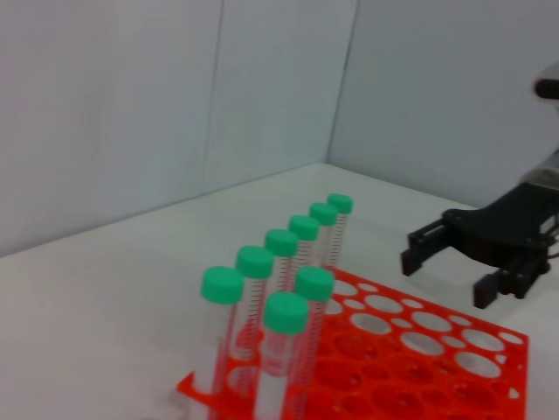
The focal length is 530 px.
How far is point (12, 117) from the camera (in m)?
0.45
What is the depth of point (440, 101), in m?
0.90
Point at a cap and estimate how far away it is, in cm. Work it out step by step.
Pixel: (286, 312)
Endpoints: (264, 310), (308, 316)
Size in the image = √((308 − 264)² + (316 − 310)²) = 44 px
True size ≈ 2.1 cm
Depth = focal length × true size ÷ size in the image = 530 × 2.1 ÷ 44 = 25.3 cm
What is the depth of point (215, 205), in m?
0.70
